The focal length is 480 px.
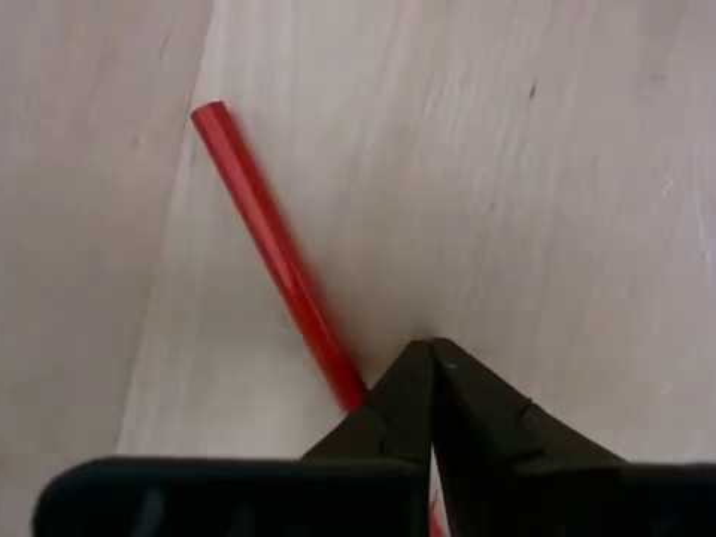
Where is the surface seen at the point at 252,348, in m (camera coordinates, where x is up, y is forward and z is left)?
(-0.016, 0.097, 0.021)

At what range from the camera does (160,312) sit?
3.76 inches

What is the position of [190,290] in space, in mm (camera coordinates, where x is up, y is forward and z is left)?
(-4, 95, 32)

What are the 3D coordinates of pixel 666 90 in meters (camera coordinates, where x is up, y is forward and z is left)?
(0.034, 0.089, -0.059)

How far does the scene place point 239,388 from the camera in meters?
0.10

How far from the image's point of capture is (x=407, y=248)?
3.70 inches

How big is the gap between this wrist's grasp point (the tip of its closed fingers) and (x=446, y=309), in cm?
1.8

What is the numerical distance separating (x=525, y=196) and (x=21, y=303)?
0.10 m

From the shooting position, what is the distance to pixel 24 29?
87 mm

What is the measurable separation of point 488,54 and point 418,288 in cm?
4.6

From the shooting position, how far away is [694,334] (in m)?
0.10

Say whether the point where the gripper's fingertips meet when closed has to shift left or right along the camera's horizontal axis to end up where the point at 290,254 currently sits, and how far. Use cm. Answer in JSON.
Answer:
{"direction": "left", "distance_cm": 2.8}

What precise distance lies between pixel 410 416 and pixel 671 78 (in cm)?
8.1

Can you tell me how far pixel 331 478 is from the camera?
0.113ft

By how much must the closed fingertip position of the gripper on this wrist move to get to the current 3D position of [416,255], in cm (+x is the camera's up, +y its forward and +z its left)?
(2.3, -1.5, 0.3)

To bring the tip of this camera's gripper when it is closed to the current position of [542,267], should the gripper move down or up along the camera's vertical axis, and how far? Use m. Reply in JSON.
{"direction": "up", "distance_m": 0.020}

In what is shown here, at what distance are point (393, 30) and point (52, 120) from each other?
6.4 centimetres

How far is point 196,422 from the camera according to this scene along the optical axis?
0.10m

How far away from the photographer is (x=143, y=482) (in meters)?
0.04

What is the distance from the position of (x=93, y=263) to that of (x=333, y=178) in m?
0.05

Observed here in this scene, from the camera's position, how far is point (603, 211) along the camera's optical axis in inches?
3.66

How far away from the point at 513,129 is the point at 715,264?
5.1 cm
